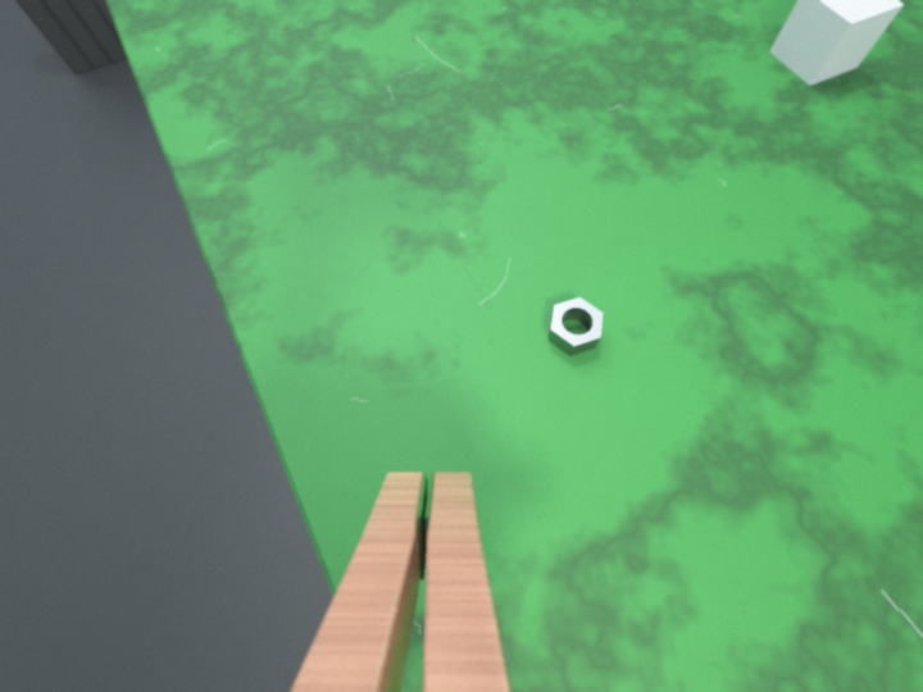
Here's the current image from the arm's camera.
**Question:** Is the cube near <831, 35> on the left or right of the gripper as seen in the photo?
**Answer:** right

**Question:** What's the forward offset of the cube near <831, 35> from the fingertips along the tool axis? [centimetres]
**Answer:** ~18.2 centimetres

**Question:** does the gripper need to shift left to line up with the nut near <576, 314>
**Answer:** no

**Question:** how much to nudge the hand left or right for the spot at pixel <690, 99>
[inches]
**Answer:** right by 5.0 inches

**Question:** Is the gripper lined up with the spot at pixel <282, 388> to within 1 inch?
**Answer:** no

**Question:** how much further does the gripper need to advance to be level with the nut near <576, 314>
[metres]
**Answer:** ~0.090 metres

